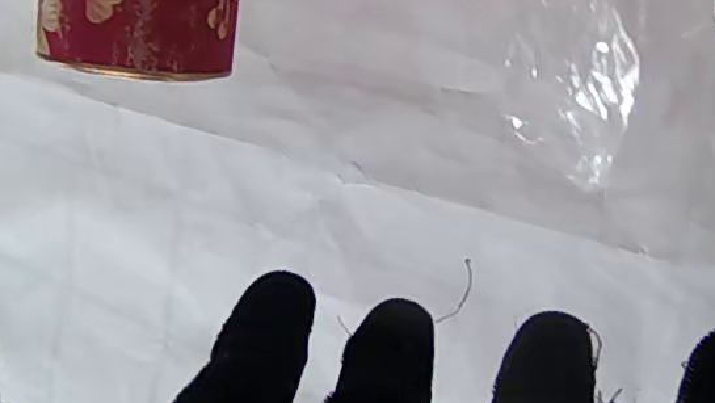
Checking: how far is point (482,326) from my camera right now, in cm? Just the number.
51.1

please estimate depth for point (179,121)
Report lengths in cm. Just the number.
56.6

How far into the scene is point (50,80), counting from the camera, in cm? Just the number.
60.5

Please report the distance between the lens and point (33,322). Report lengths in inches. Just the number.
25.7

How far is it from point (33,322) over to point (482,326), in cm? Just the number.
41.3

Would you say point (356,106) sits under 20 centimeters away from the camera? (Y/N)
N

